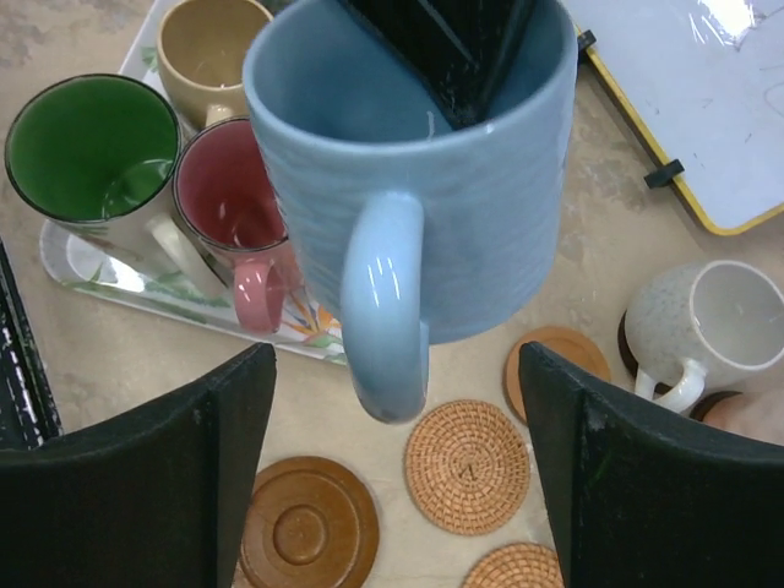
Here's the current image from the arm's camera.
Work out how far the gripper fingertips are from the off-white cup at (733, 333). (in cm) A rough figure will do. 34 centimeters
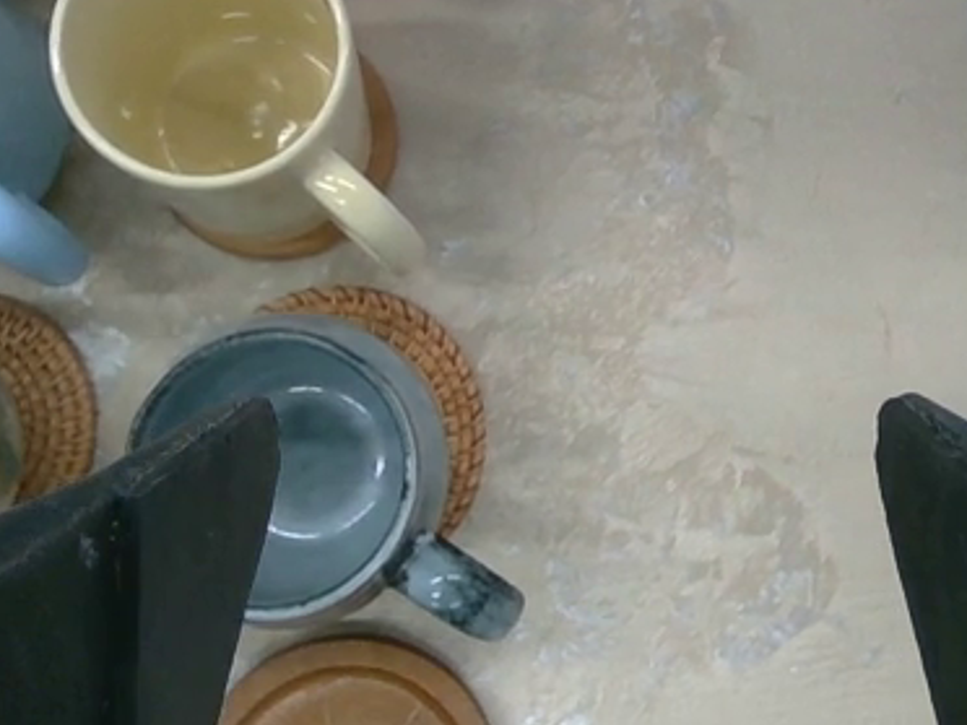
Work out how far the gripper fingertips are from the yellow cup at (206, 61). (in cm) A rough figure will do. 27 centimeters
